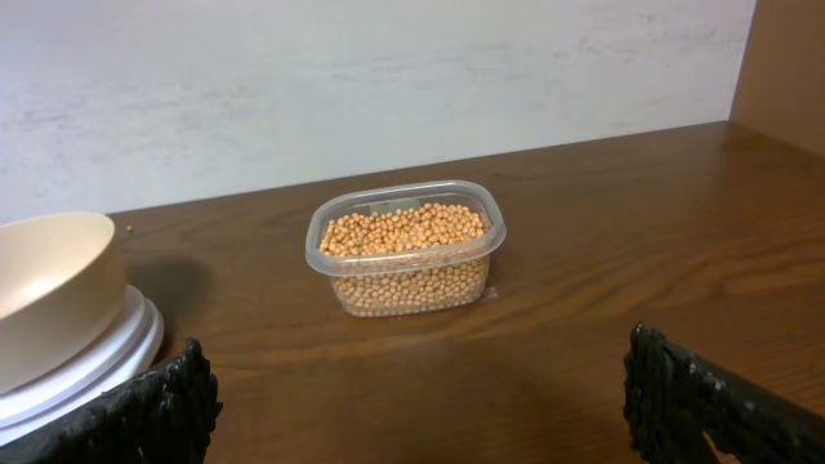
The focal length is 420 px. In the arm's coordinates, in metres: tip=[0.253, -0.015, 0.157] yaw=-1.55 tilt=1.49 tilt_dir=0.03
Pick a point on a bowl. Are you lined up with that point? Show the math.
Bowl: at (61, 264)
Spot straight below the gripper: below the picture
Gap right in the picture ≈ -0.322 m
Gap up in the picture ≈ 0.236 m
Picture right, in the arm's axes = (cos(yaw), sin(yaw)) = (cos(-1.55), sin(-1.55)) = (0.021, -1.000)
Picture up, in the arm's axes = (-sin(yaw), cos(yaw)) = (1.000, 0.021)
Move = gap right × picture right + gap up × picture up = -0.322 × (0.021, -1.000) + 0.236 × (1.000, 0.021) = (0.229, 0.327) m
Target = tip + move = (0.253, -0.015) + (0.229, 0.327) = (0.482, 0.312) m
Length of the move = √(0.229² + 0.327²) = 0.399 m
Lined up (within 0.02 m)? 0.399 ≥ 0.02, so no
